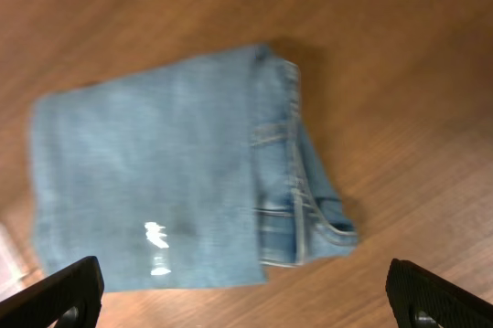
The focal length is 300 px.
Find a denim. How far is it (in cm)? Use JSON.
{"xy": [172, 147], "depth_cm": 23.2}
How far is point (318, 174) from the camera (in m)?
0.234
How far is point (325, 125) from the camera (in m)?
0.240
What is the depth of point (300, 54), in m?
0.244
